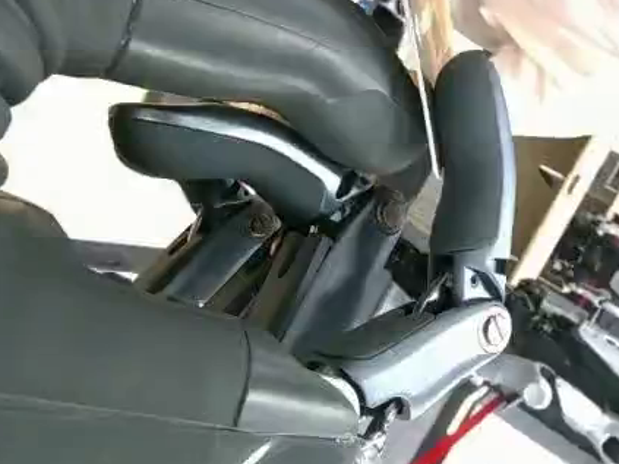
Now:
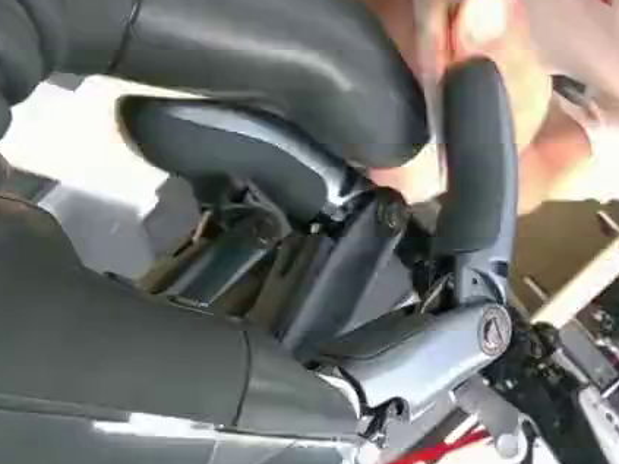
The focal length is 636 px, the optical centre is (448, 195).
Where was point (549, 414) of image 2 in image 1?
[558, 356]
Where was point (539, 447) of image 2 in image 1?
[561, 385]
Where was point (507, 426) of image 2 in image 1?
[528, 377]
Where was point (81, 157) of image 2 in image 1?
[178, 221]
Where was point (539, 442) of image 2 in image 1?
[559, 381]
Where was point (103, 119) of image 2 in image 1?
hidden
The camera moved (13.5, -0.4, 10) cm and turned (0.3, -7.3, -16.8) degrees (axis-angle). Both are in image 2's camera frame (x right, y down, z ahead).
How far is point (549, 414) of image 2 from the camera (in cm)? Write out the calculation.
Same point in image 1: (558, 356)
Lens distortion: small
With the camera's turn undone = (558, 356) rotated by (-0.3, 7.3, 16.8) degrees = (589, 401)
Shift in x = 589 - 549 = 40 px
Pixels from centre = 589 - 448 = 141 px
Depth = (focal length * move right - pixels from centre * move ahead) / shift = (636 * 13.5 - 141 * 10) / 40 = (8586 - 1410) / 40 = 7176 / 40 = 179.4 cm
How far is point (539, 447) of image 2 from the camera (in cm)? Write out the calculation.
Same point in image 1: (561, 385)
Lens distortion: small
With the camera's turn undone = (561, 385) rotated by (-0.3, 7.3, 16.8) degrees = (583, 431)
Shift in x = 583 - 539 = 44 px
Pixels from centre = 583 - 448 = 135 px
Depth = (focal length * move right - pixels from centre * move ahead) / shift = (636 * 13.5 - 135 * 10) / 44 = (8586 - 1350) / 44 = 7236 / 44 = 164.5 cm
